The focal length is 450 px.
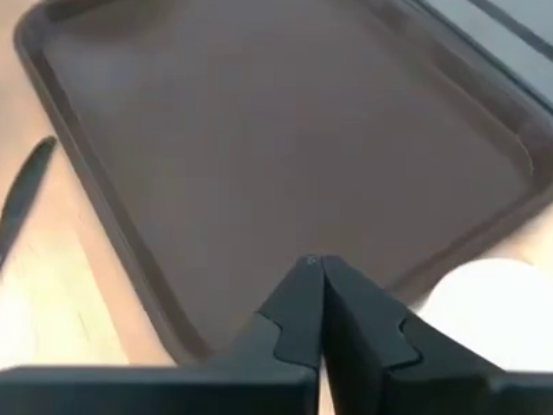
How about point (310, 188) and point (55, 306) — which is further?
point (310, 188)

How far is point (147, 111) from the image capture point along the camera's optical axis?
0.406 metres

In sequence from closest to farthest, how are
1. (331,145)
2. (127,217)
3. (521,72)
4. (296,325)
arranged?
(296,325), (127,217), (331,145), (521,72)

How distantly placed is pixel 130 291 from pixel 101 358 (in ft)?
0.160

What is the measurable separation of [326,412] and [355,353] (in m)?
0.235

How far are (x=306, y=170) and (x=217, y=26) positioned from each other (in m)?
0.202

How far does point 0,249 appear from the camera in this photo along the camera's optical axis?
334mm

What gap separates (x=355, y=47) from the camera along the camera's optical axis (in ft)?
1.486

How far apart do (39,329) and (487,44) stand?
0.480m

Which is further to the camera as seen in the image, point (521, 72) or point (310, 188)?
point (521, 72)

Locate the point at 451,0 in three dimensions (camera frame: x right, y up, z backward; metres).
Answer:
(0.196, 0.231, -0.500)

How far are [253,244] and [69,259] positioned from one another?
0.137 meters

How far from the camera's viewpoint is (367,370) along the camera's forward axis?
6.4cm

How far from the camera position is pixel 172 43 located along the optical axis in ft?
1.482

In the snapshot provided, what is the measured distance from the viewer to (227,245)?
1.111 ft

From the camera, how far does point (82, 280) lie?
12.74 inches

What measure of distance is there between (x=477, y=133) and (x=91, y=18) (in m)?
0.404

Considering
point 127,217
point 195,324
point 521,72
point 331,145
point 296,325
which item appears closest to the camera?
point 296,325

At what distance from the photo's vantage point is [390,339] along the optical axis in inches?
2.58

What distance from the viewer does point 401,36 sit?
18.13 inches

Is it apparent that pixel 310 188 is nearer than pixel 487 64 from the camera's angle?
Yes

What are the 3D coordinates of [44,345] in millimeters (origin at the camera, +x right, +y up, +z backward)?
(-156, -93, -299)

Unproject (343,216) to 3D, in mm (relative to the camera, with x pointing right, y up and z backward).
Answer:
(52, -7, -352)
